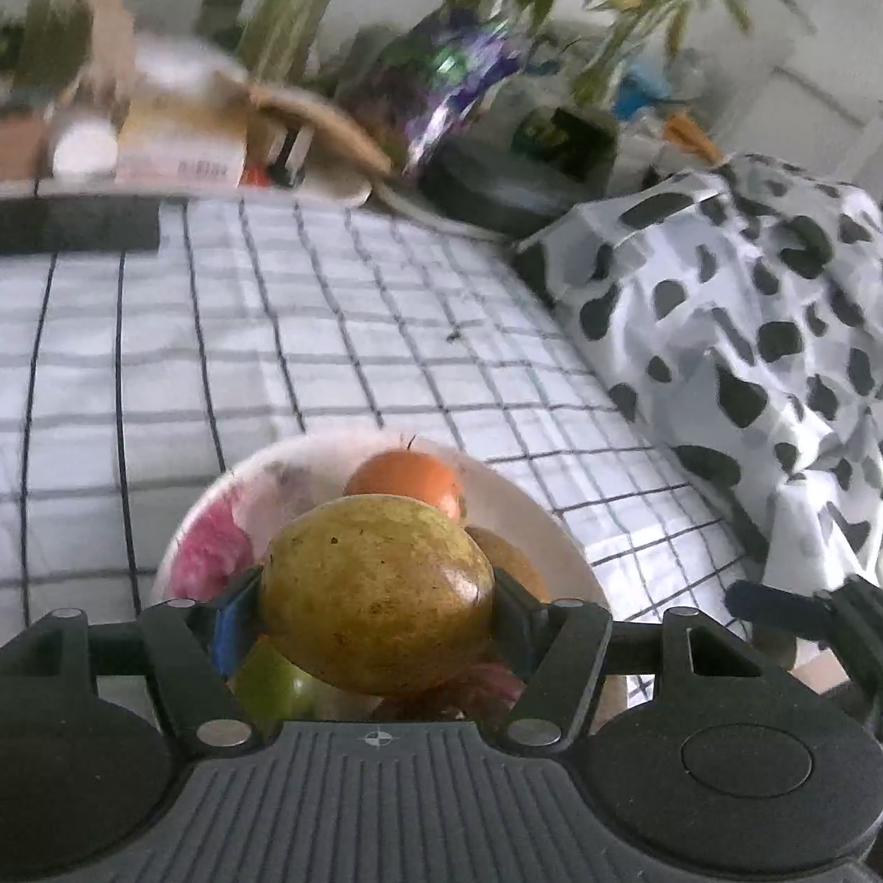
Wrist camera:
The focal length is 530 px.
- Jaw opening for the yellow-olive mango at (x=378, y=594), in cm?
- Probably around 5.6 cm.
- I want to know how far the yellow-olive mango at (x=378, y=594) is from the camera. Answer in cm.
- Roughly 11.1 cm.
